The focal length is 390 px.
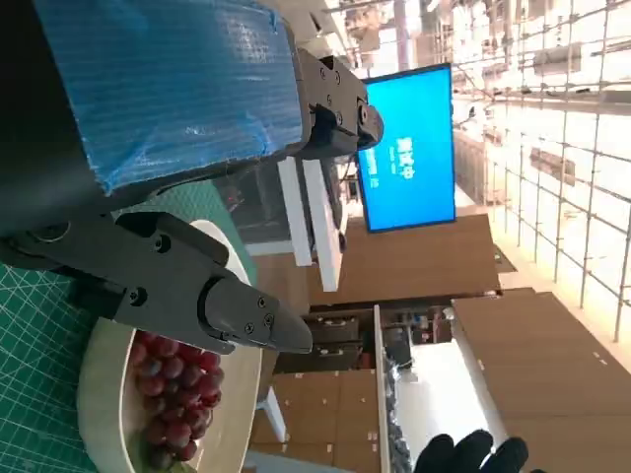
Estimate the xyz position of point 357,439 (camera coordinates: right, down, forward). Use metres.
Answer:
(0.247, 1.143, 2.196)

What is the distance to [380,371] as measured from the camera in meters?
2.65

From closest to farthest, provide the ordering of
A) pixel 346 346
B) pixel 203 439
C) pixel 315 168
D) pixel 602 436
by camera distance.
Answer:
pixel 203 439 → pixel 315 168 → pixel 602 436 → pixel 346 346

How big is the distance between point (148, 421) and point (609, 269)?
13.274 ft

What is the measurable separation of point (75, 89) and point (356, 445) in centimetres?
243.3

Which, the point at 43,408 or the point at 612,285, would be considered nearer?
the point at 43,408

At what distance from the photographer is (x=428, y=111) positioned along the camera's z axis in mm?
1353

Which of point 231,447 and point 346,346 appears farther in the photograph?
point 346,346

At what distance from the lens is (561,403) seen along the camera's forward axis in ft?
7.34

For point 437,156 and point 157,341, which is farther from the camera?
point 437,156

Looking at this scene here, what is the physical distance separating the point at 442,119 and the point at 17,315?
1.38 meters

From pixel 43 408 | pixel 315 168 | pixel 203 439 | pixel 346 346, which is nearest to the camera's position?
pixel 43 408

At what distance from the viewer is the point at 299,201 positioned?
1.39 m

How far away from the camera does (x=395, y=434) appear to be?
247.1 cm

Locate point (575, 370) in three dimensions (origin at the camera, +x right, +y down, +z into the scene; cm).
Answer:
(167.0, 83.9, 244.8)

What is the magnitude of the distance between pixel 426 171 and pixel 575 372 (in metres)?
1.91

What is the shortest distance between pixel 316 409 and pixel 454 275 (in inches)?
71.60

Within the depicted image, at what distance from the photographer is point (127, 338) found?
23.7 cm

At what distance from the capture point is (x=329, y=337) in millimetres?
3072

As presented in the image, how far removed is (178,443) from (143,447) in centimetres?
2.6

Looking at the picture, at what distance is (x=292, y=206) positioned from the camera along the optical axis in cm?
140.5

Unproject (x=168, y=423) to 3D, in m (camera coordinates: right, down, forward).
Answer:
(-0.117, 0.148, 0.307)

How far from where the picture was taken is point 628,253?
122.52 inches
